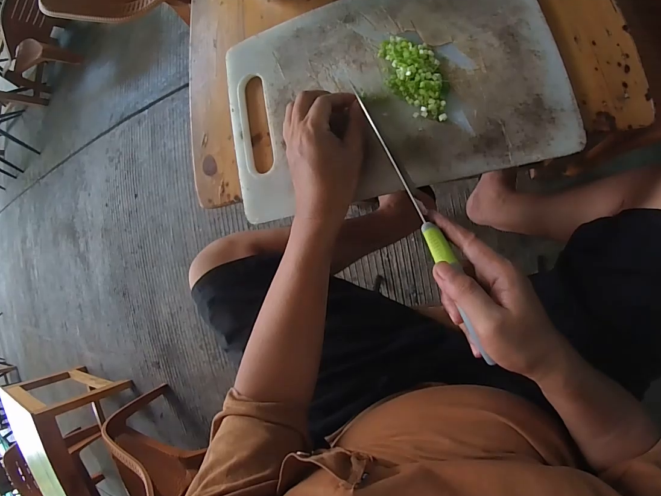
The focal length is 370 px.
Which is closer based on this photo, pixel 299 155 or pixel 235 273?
pixel 299 155

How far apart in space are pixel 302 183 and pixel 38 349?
9.434 ft

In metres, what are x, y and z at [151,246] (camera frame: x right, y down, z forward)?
(-0.713, 0.005, 1.356)

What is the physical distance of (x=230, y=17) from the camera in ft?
1.495

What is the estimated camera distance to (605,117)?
11.23 inches

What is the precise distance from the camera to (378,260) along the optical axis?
1.006m

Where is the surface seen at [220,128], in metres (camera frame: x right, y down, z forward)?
(-0.151, -0.159, 0.468)

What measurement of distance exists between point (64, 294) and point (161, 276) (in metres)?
0.974

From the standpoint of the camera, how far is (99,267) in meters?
1.517

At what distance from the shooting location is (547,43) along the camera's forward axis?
292 mm

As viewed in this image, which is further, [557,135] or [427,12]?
[427,12]

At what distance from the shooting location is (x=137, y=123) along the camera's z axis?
1.354m

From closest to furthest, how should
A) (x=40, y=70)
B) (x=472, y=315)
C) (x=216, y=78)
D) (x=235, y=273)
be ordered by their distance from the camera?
(x=472, y=315)
(x=216, y=78)
(x=235, y=273)
(x=40, y=70)

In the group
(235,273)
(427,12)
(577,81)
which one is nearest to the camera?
(577,81)

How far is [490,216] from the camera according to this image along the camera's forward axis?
64.1 cm

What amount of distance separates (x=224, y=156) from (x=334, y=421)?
375 millimetres

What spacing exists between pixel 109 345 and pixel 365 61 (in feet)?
5.852

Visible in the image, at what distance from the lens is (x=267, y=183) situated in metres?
0.432

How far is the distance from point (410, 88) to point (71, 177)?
1.922 meters

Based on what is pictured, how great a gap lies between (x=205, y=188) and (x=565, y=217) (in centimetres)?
51.6

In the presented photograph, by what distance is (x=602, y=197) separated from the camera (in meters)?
0.401

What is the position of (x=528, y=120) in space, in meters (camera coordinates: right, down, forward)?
(0.195, -0.124, 0.313)

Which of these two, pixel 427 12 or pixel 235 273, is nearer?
pixel 427 12
